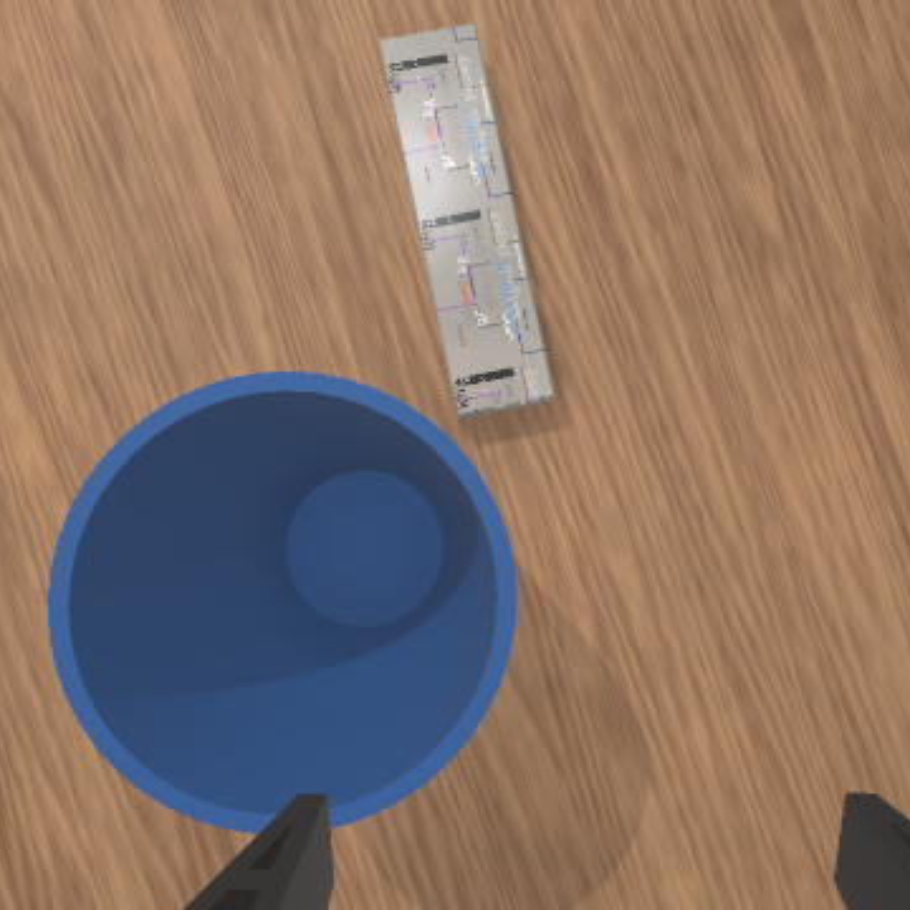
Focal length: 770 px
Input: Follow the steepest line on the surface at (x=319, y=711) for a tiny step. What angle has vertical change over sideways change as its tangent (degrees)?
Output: 83 deg.
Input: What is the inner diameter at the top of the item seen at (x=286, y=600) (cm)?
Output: 8.4 cm.
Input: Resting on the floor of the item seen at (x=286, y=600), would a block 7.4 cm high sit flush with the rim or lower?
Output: Yes.
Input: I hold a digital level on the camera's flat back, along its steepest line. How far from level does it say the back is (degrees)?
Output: 2 deg.
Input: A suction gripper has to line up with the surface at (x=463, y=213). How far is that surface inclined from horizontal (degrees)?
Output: 0 deg.
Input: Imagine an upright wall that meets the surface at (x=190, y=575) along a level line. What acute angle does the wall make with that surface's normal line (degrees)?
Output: 83 deg.
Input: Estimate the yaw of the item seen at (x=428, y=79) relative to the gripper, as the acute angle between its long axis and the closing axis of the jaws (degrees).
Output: 78 deg.
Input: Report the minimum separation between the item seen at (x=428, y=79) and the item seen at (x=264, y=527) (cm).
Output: 2.1 cm.
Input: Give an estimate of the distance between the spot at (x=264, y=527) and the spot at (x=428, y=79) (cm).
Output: 16.0 cm.
